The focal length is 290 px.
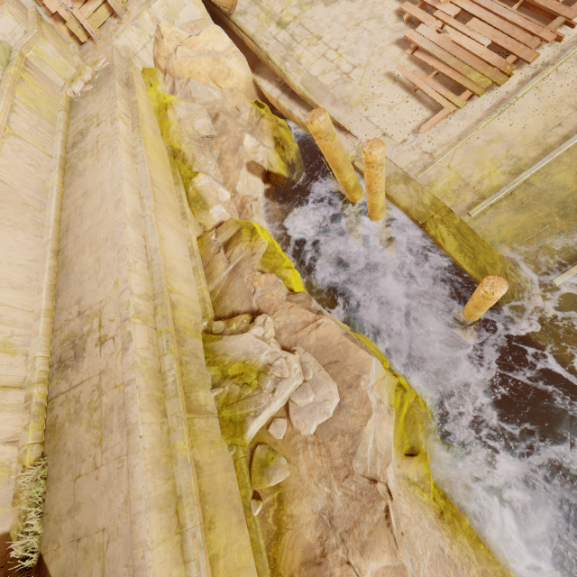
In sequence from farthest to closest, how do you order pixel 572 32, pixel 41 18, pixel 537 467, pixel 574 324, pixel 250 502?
1. pixel 41 18
2. pixel 572 32
3. pixel 537 467
4. pixel 574 324
5. pixel 250 502

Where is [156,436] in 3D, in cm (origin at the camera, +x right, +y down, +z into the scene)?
(-150, 168, 327)

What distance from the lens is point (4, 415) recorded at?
3582 millimetres

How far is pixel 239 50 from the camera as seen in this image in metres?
8.55

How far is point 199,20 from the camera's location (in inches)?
342

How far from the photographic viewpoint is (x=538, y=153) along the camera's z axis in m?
5.14

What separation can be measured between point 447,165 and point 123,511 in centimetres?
721

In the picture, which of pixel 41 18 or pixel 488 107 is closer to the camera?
pixel 488 107

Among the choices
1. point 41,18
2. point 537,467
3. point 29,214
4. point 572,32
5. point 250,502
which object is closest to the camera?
point 250,502

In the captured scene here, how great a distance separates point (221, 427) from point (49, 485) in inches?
79.3

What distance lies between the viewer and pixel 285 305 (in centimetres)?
490

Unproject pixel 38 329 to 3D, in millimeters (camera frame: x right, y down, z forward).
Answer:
(-3719, 610, 4289)

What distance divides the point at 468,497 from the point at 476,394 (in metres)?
1.72

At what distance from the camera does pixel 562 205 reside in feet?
15.7

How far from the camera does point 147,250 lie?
16.0 feet

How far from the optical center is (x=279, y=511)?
362 centimetres

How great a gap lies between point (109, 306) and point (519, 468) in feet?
21.5

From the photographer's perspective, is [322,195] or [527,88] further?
[322,195]

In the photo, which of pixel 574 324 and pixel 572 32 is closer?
pixel 574 324

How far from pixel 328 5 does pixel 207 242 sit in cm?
735

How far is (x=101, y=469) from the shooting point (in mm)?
3162

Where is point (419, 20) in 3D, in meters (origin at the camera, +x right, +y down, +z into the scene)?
(3.01, -6.15, 6.62)

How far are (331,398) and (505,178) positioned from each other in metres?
5.00
